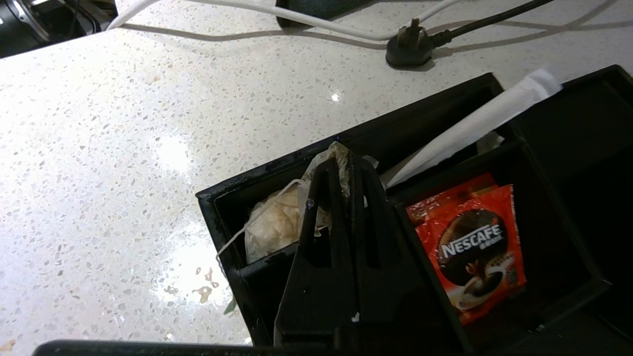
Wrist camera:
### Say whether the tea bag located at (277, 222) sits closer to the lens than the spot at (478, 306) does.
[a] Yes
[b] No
a

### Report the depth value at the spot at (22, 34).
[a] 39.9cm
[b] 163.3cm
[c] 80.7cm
c

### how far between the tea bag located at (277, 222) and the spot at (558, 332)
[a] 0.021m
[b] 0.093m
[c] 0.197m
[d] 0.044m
c

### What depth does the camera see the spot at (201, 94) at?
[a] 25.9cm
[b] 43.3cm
a

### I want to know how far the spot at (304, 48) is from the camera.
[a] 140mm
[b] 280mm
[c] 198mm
b

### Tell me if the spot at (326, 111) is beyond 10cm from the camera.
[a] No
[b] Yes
b

